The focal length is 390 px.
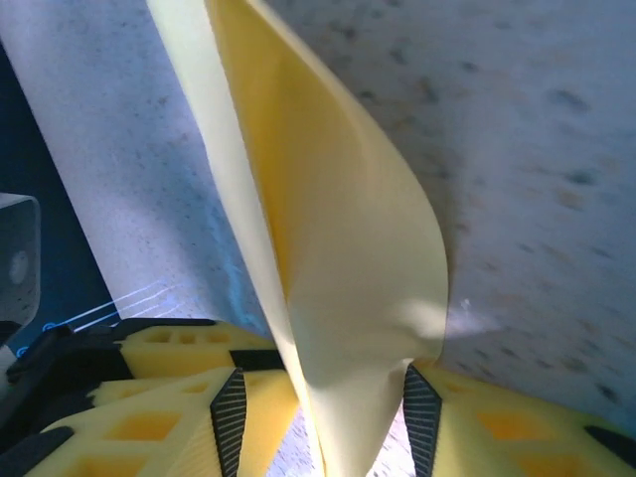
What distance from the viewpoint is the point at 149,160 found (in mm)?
198

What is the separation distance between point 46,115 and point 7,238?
0.40m

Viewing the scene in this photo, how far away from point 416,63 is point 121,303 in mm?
544

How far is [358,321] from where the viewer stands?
3.80 inches

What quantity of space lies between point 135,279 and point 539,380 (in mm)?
363

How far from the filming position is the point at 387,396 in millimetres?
104

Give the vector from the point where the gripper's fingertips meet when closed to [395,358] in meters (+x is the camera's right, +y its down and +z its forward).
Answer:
(0.017, -0.006, 0.004)

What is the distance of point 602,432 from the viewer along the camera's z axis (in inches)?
2.38

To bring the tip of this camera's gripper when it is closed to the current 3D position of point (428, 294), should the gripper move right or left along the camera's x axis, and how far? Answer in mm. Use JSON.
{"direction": "right", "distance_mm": 22}

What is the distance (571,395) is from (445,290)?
0.03m

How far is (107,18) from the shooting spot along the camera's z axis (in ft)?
0.56

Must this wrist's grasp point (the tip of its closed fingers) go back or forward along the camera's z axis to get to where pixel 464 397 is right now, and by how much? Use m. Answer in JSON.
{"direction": "back", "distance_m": 0.021}

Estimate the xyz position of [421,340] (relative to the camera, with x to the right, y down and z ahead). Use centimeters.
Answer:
(2.4, 2.3, 9.0)

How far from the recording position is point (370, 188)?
81mm

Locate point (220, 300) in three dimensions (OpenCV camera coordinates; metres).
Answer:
(-0.050, 0.029, 0.194)

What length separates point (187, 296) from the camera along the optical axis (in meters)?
0.24

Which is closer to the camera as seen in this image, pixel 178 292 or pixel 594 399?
pixel 594 399

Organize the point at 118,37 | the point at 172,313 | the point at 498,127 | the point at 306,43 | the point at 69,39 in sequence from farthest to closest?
the point at 172,313 > the point at 69,39 > the point at 118,37 > the point at 306,43 > the point at 498,127

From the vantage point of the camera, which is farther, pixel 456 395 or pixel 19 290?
pixel 19 290

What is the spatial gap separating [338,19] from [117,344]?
0.427 ft

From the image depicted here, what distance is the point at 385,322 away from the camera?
0.09 m

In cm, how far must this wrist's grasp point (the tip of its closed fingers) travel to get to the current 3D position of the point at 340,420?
2.9

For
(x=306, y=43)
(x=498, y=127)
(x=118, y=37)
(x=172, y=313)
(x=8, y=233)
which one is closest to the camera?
(x=498, y=127)

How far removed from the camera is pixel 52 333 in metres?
0.16

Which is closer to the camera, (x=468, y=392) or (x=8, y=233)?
(x=468, y=392)

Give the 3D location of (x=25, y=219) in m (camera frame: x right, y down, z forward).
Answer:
(-0.090, -0.007, 0.117)

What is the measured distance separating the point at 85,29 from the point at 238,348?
0.18m
